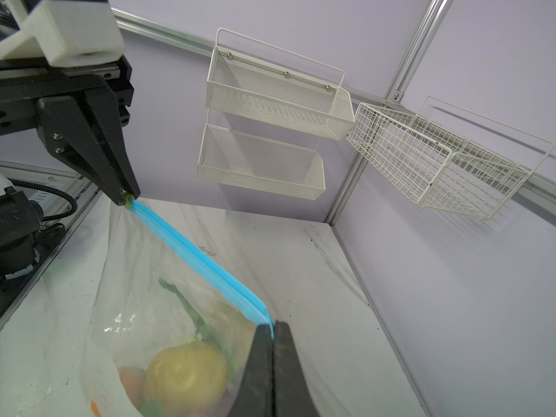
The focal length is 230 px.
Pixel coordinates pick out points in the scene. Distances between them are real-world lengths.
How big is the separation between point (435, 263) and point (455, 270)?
1.51 inches

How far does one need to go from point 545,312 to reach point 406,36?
1.959 ft

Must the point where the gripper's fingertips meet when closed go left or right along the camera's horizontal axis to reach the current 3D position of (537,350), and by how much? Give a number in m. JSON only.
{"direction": "right", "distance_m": 0.366}

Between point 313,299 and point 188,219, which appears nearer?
point 313,299

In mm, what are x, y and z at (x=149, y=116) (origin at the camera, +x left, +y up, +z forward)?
(334, 223, 585)

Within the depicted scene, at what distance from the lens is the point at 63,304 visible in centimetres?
39.3

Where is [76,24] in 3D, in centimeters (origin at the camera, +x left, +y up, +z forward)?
(9.8, 8.4, 10.7)

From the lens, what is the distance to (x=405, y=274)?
1.853 feet

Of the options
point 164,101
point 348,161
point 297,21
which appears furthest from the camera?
point 348,161

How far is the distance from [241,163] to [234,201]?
0.15 meters

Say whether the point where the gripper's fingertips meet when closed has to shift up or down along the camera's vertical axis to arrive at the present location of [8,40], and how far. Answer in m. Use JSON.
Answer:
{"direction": "up", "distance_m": 0.139}

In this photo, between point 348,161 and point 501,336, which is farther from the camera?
point 348,161

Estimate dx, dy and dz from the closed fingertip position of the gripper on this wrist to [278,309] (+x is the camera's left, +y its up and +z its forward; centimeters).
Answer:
(-0.4, -15.8, 42.3)

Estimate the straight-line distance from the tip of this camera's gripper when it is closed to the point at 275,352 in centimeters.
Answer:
2.1

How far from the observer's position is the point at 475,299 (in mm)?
424

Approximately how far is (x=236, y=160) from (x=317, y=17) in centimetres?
37.4

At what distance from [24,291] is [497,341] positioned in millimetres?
782

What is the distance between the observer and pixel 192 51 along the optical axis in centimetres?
52.6

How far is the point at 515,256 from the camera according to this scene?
15.00 inches

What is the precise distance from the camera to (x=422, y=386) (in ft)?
1.61

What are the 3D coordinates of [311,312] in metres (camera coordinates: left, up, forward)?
(-0.075, -0.219, 0.539)

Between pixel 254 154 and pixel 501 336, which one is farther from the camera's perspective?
pixel 254 154

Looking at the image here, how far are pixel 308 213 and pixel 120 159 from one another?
0.71 meters

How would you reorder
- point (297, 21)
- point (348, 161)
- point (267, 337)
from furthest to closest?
1. point (348, 161)
2. point (297, 21)
3. point (267, 337)

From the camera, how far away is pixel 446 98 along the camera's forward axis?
1.714 ft

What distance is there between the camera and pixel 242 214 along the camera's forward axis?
2.418 feet

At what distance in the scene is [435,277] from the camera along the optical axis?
49.7cm
